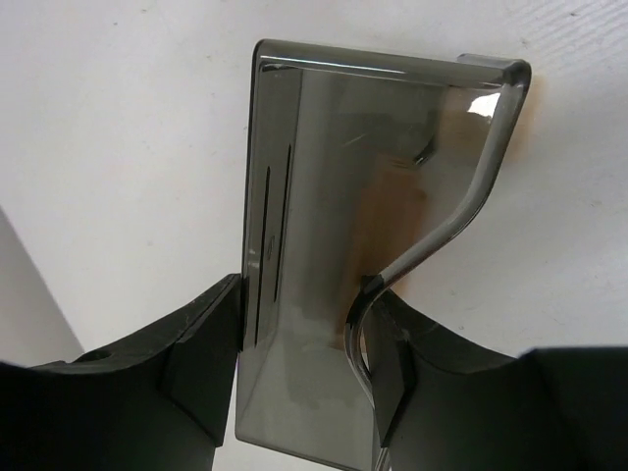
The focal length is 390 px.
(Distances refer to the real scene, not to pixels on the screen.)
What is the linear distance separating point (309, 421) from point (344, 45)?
17.1 centimetres

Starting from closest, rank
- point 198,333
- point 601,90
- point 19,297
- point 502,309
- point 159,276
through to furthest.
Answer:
1. point 198,333
2. point 601,90
3. point 502,309
4. point 159,276
5. point 19,297

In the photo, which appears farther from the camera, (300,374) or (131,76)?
(131,76)

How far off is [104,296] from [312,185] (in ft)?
1.088

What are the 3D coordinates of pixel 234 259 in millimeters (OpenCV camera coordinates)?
(-56, 13, 262)

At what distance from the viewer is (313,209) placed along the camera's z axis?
15.8 cm

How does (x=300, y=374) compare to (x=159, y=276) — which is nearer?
(x=300, y=374)

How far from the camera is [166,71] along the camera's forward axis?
0.768 feet

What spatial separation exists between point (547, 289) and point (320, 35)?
0.149 metres

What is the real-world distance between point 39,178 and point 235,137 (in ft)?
0.898

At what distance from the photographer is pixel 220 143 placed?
0.231 m

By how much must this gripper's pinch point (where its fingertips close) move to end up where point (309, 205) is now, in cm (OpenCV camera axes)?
(0.3, -3.1, 0.8)

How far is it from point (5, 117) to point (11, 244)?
0.198 metres

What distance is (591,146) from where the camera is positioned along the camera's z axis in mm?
135

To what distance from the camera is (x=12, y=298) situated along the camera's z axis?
0.490 meters

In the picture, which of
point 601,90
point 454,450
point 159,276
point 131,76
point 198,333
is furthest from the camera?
point 159,276

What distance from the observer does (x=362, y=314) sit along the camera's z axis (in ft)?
0.434

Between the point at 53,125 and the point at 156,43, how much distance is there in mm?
164

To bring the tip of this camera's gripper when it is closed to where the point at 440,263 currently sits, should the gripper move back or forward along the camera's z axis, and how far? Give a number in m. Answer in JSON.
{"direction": "forward", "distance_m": 0.032}

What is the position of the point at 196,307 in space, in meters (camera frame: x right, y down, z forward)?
(-0.033, 0.018, 0.106)

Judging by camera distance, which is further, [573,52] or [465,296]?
[465,296]

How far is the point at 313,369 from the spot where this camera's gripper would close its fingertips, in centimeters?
5.0

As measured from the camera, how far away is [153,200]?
11.36 inches

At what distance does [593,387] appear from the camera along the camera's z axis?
0.031 meters

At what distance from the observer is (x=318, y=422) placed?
6.97 inches

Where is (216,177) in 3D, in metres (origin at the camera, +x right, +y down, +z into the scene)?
(-0.064, -0.041, 0.243)

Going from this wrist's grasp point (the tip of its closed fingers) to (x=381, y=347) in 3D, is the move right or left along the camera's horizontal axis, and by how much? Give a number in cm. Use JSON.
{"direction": "right", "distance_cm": 2.2}
